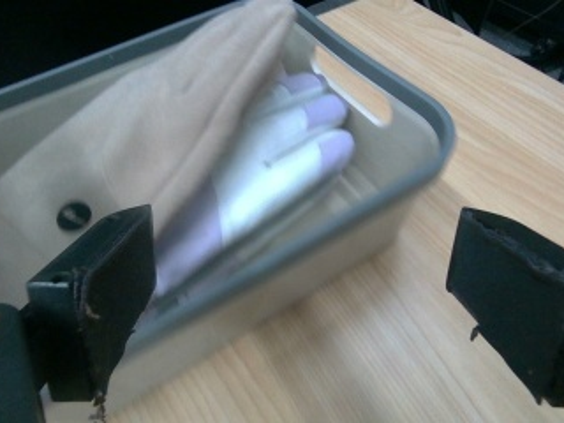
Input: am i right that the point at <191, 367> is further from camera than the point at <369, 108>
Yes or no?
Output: no
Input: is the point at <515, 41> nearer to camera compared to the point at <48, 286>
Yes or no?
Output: no
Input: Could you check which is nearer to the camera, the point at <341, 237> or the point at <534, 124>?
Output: the point at <341, 237>
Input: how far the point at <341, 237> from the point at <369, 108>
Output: approximately 145 millimetres
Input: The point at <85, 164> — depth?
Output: approximately 189 millimetres
